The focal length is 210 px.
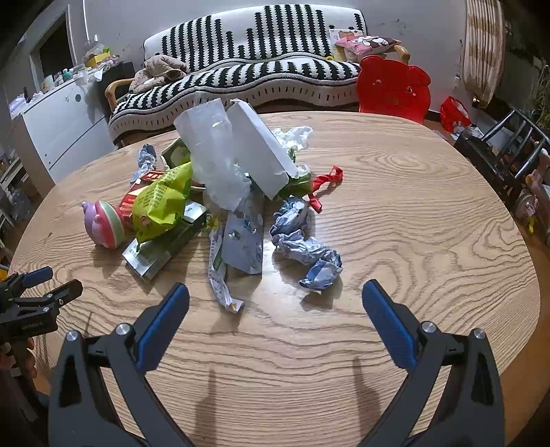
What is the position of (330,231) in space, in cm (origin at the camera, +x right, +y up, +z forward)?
(5.2, -0.6, 19.8)

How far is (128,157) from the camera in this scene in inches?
14.42

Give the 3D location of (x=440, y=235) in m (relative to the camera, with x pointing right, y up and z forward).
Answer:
(0.181, -0.011, 0.180)

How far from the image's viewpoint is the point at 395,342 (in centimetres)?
6.8

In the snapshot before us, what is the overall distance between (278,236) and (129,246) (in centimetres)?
16.7

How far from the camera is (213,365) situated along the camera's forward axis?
0.127m

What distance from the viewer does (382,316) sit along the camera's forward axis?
84mm

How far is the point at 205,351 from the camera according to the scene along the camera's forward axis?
0.135 m

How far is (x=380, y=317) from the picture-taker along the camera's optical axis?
0.282 feet

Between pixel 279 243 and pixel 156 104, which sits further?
pixel 156 104

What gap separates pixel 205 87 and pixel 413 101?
2.997 feet

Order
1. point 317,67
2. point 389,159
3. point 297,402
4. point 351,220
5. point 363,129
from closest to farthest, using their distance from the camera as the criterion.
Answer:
point 297,402
point 351,220
point 389,159
point 363,129
point 317,67

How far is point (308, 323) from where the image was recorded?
14.5 centimetres

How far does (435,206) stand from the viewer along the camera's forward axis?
20.7 cm

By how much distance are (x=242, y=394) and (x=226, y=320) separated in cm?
6.1

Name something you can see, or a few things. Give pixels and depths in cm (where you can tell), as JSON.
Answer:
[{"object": "clear plastic bag", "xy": [216, 161]}, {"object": "green snack bag", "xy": [159, 203], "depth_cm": 16.0}, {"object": "white torn box", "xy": [261, 147], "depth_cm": 18.1}, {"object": "red plastic chair", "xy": [394, 87], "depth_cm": 64.6}, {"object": "red ribbon", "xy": [319, 182], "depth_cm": 23.0}, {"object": "striped sofa", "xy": [258, 72], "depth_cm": 75.8}]

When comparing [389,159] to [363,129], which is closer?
[389,159]

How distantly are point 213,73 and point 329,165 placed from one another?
0.948 metres
